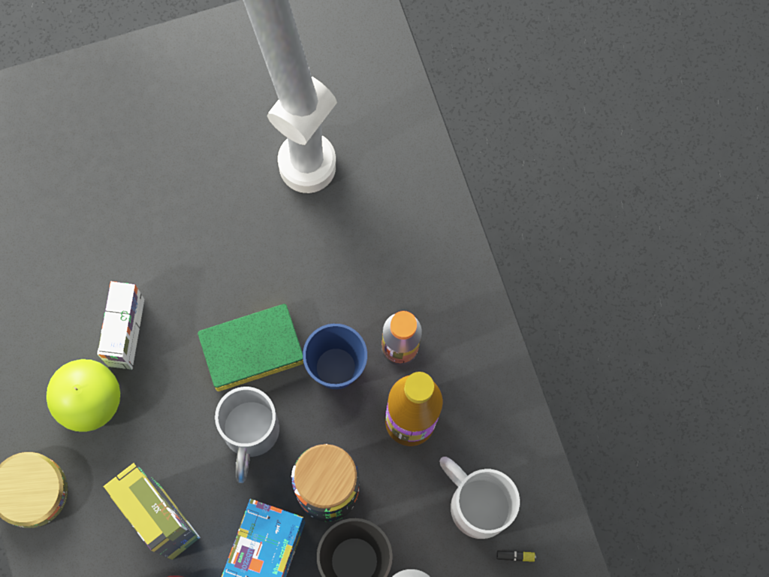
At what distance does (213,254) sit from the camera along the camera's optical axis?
166.2cm

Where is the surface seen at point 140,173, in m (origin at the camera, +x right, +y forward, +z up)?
(-0.305, 1.686, 0.143)

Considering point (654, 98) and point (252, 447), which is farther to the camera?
point (654, 98)

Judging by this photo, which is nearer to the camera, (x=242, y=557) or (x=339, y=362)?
(x=242, y=557)

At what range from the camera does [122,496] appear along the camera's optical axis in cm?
141.5

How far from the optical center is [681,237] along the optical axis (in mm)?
2339

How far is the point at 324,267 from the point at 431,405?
289mm

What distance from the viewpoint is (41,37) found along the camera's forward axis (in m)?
2.407

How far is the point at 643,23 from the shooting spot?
2.440 m

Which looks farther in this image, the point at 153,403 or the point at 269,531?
the point at 153,403

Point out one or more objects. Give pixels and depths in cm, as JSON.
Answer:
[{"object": "mug", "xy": [481, 500], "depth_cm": 158.9}, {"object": "cup", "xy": [335, 355], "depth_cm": 162.9}]

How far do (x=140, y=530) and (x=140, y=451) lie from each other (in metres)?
0.203

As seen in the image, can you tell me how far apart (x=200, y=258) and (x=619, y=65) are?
1062mm

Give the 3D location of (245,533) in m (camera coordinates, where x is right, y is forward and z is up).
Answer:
(-0.156, 1.509, -0.274)

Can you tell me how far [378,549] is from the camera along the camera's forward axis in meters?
1.542

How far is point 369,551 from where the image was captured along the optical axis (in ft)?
5.155

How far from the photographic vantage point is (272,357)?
1.601 m

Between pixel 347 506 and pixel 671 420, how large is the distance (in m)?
0.928
